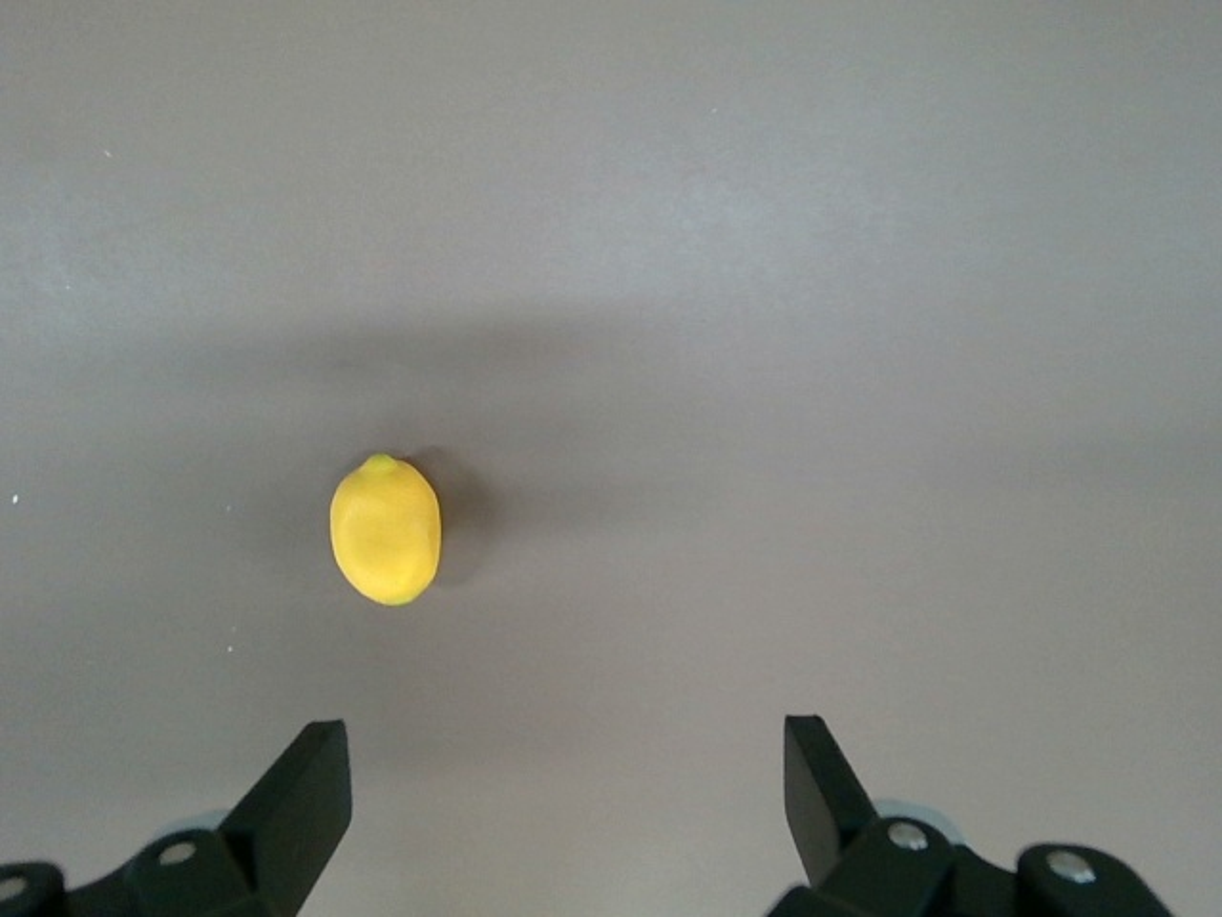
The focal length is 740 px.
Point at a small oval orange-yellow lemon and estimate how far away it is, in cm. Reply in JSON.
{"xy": [386, 532], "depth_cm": 41.8}
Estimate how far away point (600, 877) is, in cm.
54.0
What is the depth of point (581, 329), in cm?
44.5
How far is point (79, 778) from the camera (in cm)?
51.1
